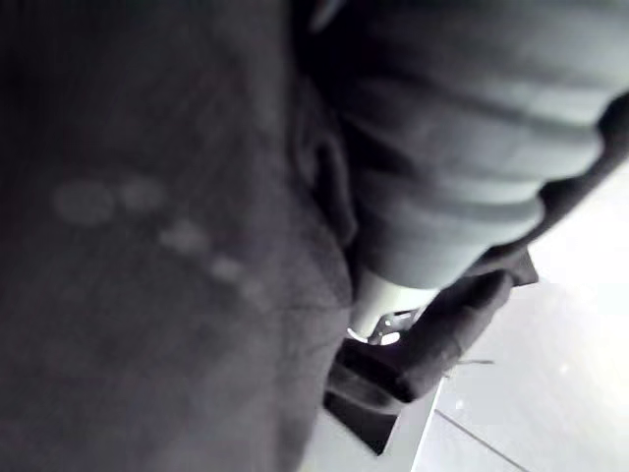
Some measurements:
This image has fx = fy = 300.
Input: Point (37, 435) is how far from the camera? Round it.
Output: ~4 cm
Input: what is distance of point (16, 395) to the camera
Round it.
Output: ~4 cm
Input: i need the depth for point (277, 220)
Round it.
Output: ~6 cm
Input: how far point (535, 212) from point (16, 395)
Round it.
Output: ~9 cm
